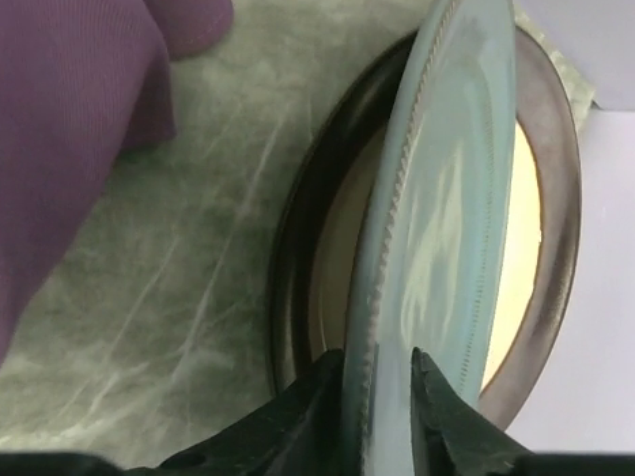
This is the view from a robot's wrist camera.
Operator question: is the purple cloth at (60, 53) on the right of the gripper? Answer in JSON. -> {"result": false}
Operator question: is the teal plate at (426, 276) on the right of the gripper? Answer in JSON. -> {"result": true}
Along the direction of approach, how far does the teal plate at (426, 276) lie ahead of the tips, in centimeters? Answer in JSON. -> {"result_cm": 5.1}
